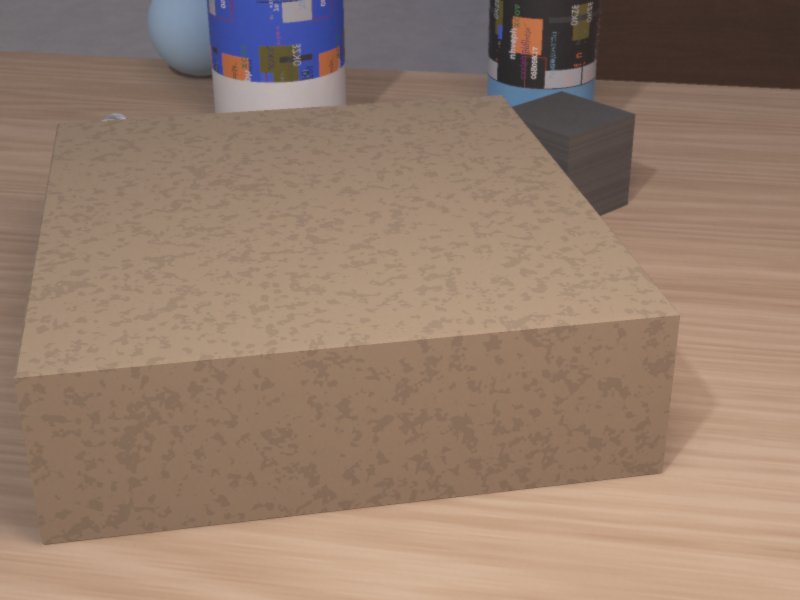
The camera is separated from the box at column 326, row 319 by 0.39 metres.
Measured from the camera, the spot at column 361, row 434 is 0.40 metres away.
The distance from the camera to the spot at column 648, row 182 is 0.66 metres.
